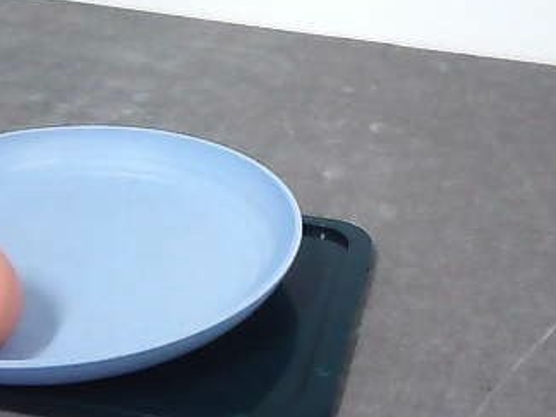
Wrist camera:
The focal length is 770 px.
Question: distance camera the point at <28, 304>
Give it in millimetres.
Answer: 337

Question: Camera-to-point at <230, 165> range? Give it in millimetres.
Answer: 409

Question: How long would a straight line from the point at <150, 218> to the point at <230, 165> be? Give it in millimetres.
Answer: 50

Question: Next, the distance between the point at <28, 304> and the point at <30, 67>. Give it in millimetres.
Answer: 316

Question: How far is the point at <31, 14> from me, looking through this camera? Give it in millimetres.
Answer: 721

